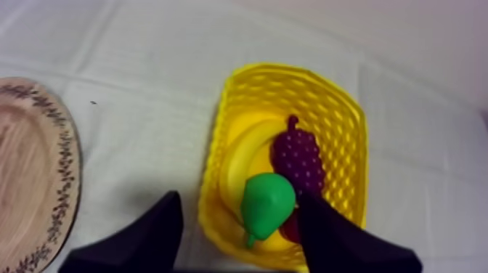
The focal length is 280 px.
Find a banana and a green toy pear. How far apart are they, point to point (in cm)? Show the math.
Banana: pixel (263, 131), depth ≈ 37.2 cm
Green toy pear: pixel (268, 198), depth ≈ 30.4 cm
Gap in the image plane ≈ 7.5 cm
Depth gap = 37.2 - 30.4 = 6.8 cm
Straight-line distance = √(gap in the image plane² + depth gap²) = √(7.5² + 6.8²) = 10.1 cm
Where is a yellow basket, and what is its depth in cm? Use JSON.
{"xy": [271, 91], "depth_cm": 34.9}
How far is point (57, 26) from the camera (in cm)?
36.4
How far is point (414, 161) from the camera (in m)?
0.47
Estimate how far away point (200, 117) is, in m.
0.38
